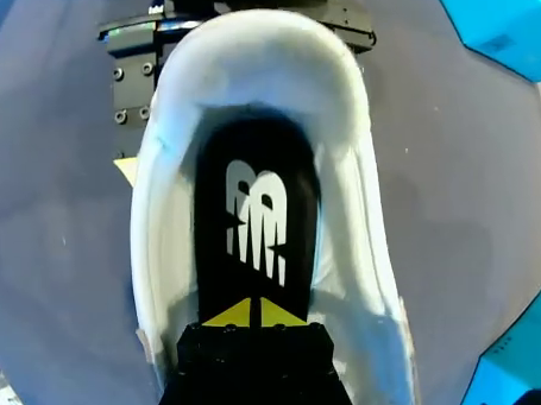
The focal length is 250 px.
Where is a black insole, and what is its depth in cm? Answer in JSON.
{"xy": [257, 185], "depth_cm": 11.2}
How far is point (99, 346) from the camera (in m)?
0.149
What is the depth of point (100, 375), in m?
0.149
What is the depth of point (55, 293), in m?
0.144
